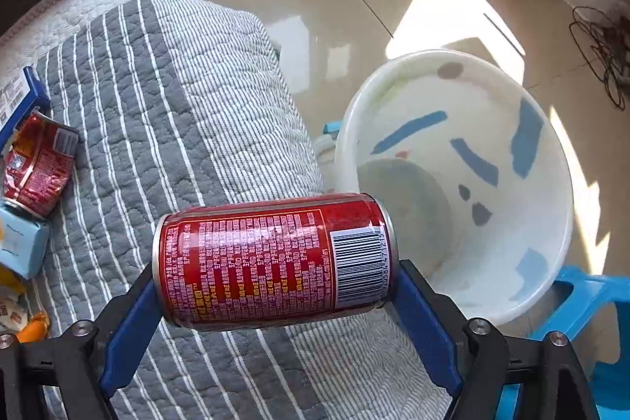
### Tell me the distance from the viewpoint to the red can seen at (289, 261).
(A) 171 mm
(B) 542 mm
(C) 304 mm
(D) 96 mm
D

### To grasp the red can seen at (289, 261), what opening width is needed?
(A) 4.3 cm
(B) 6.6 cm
A

